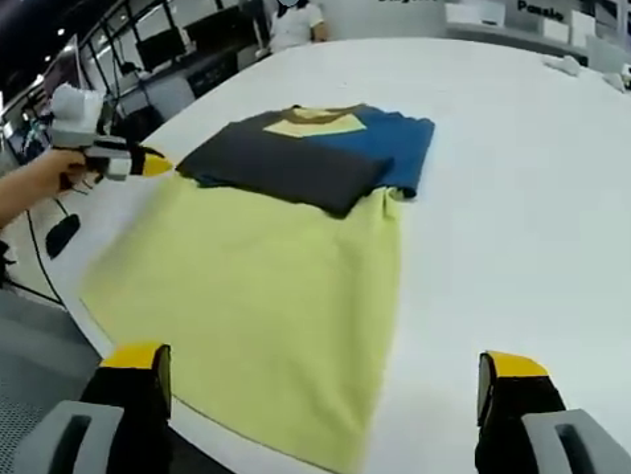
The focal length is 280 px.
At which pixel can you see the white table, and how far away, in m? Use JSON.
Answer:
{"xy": [543, 197], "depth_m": 0.213}

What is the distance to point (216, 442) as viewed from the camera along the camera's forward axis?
14.2cm

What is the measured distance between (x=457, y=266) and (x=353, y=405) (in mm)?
125

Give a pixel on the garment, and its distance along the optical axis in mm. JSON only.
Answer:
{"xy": [291, 277], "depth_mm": 222}

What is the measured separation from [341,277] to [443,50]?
2.580 feet

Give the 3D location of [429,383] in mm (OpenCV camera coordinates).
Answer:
(69, 91, 145)

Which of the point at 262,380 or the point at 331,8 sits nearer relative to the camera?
the point at 262,380

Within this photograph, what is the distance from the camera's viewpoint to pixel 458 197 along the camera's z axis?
0.786 ft

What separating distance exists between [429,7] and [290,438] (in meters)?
2.810

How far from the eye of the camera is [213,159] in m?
0.378

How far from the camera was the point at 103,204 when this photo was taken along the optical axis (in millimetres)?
414

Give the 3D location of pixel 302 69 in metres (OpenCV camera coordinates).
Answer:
(-0.038, -0.457, 0.667)

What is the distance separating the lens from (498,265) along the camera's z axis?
7.25 inches

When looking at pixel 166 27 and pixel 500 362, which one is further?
pixel 166 27

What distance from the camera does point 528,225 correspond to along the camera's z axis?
198 millimetres

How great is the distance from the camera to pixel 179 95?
1.871 metres

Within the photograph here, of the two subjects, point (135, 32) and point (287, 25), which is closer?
point (287, 25)

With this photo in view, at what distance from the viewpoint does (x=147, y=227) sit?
1.051ft

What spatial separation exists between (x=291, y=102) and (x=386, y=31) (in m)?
2.325
